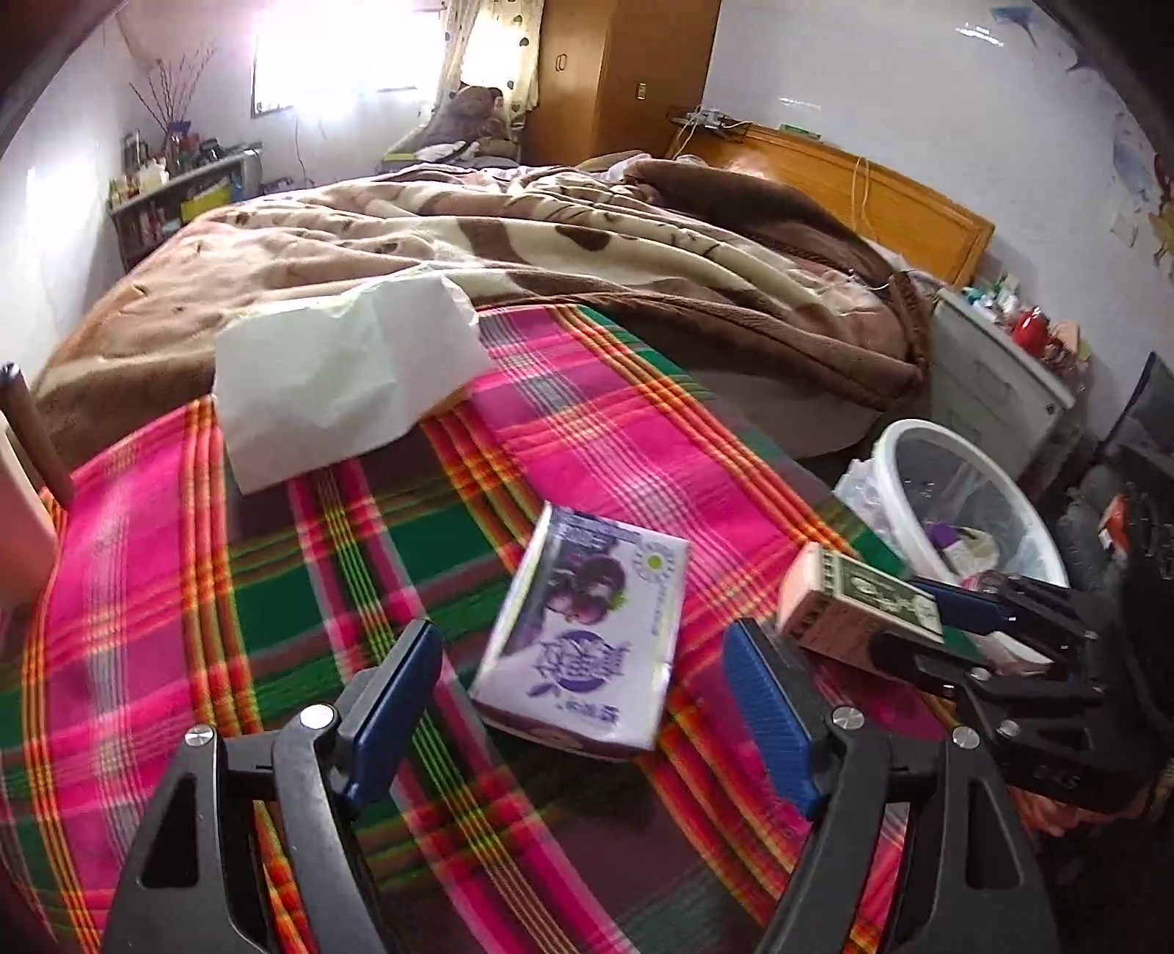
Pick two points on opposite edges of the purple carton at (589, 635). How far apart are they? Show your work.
Actual size ~ 5.1 cm
Edge pixels: (500, 611), (674, 658)
Size in pixels = sqrt((674 - 500)**2 + (658 - 611)**2) = 180 px
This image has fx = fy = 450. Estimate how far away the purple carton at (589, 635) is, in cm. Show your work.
Distance from the camera = focal length * actual size / size in pixels = 450 * 5.1 / 180 = 12.8 cm
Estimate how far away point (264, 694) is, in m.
0.123
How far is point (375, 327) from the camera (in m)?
0.186
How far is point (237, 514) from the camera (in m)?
0.169
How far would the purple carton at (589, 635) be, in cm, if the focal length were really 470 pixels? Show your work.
Distance from the camera = focal length * actual size / size in pixels = 470 * 5.1 / 180 = 13.3 cm
